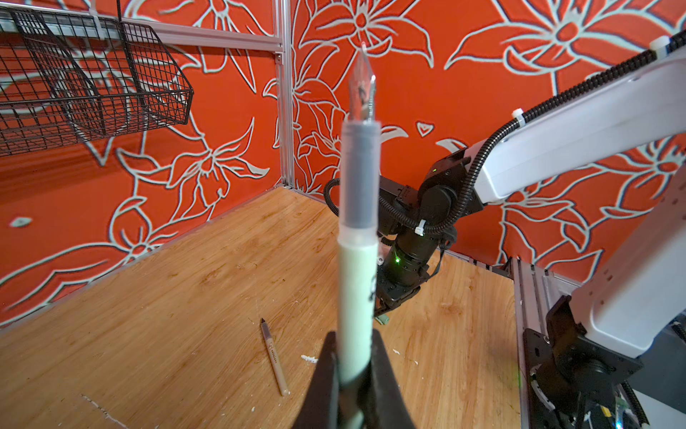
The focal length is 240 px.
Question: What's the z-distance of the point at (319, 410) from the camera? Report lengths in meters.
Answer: 0.063 meters from the camera.

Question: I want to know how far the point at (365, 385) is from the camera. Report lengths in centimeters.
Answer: 7.7 centimeters.

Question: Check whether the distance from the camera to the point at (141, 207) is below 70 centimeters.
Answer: Yes

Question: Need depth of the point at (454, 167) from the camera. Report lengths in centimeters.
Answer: Roughly 26.4 centimeters from the viewpoint.

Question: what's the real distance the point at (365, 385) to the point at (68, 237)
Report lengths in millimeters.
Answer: roughly 611 millimeters

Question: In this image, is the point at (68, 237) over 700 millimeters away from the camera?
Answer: No

